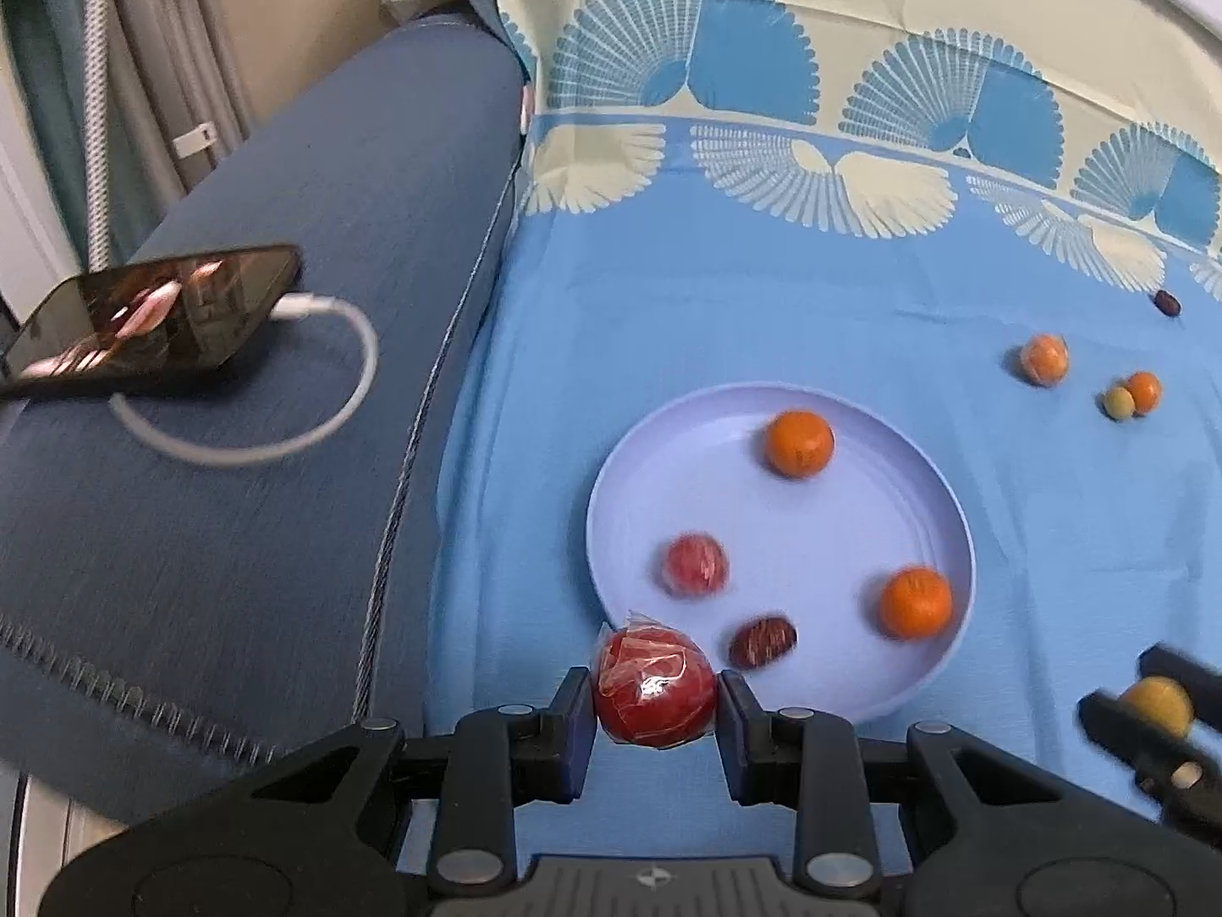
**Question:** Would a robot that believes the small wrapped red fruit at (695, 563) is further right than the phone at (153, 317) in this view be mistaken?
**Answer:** no

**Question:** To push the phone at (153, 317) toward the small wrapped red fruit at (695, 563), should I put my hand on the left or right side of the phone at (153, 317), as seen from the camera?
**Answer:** left

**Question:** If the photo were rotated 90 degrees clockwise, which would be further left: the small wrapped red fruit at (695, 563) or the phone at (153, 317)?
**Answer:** the small wrapped red fruit

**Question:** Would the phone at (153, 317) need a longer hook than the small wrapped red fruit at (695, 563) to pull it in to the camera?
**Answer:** no

